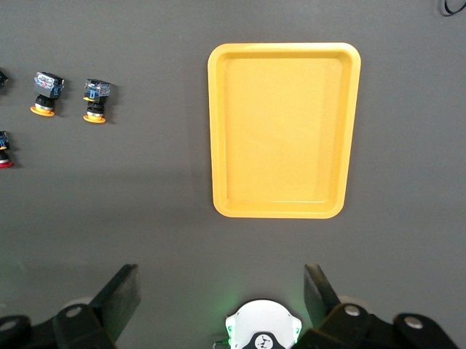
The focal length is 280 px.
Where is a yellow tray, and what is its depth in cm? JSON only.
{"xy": [282, 98], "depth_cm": 53.4}
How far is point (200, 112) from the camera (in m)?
0.553
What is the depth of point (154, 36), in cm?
51.4
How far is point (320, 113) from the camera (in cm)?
54.0
